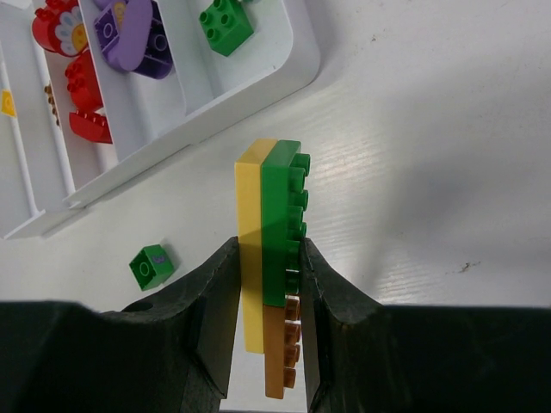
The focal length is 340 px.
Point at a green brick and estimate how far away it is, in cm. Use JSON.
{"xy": [286, 168], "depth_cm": 11.9}
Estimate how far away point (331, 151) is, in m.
0.245
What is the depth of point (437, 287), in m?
0.215
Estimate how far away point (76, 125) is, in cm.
34.2
